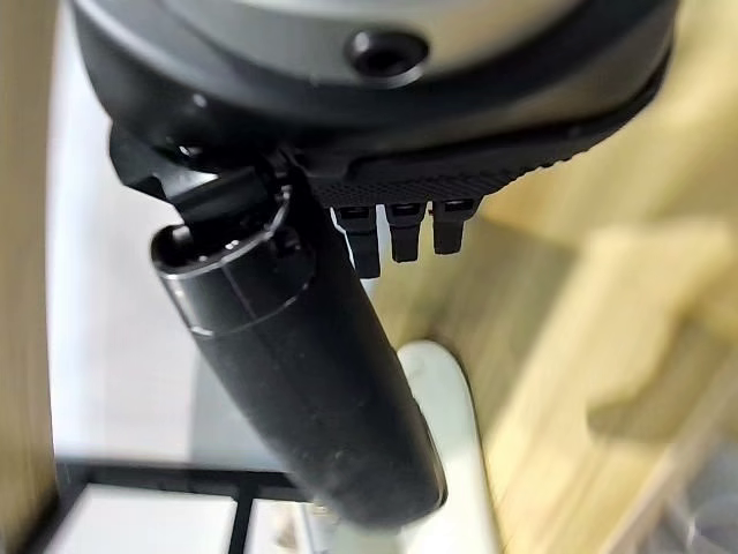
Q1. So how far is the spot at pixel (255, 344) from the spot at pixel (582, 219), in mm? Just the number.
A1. 193

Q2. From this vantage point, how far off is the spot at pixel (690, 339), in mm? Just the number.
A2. 120

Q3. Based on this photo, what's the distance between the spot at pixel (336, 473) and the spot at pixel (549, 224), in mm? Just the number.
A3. 198

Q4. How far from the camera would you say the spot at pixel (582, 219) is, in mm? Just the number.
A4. 190

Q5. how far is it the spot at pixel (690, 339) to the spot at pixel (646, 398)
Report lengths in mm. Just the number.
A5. 26

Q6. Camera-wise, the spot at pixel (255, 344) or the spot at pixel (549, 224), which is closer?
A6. spot at pixel (255, 344)

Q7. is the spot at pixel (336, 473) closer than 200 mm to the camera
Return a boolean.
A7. true

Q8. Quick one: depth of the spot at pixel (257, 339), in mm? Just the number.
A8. 61

